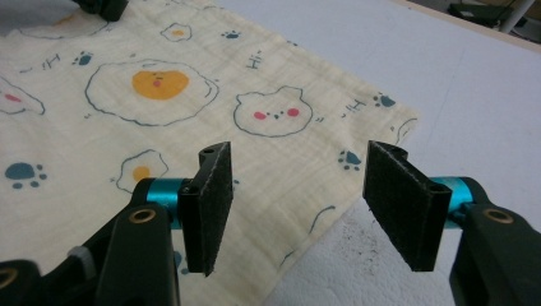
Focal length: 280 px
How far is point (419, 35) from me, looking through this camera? Somewhere near 28 cm.
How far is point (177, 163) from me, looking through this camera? Somewhere near 16 cm.
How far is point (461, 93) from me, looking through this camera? Somewhere near 23 cm.
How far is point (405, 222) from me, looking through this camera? Somewhere near 8 cm.
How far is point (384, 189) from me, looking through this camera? Somewhere near 9 cm.
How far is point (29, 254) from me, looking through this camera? Somewhere near 12 cm.
